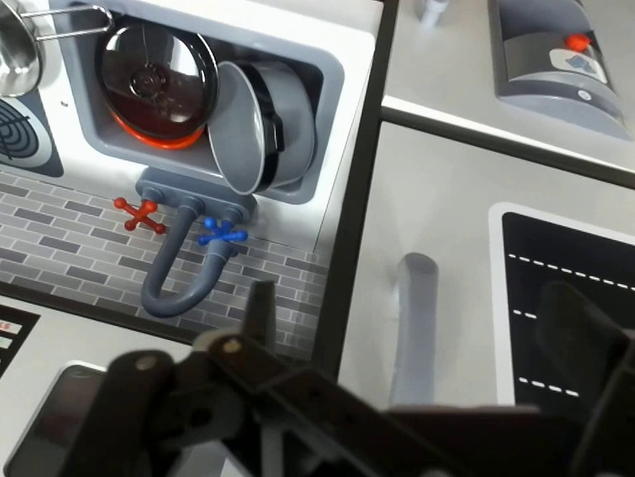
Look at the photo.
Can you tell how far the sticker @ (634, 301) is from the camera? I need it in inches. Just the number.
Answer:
10.7
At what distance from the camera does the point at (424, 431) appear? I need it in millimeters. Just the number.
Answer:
89
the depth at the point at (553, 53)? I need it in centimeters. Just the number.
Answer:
37.8
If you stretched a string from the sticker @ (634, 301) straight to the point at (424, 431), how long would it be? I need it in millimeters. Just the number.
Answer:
242
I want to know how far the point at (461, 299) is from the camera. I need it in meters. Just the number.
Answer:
0.253
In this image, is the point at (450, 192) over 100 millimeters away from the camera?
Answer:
Yes.
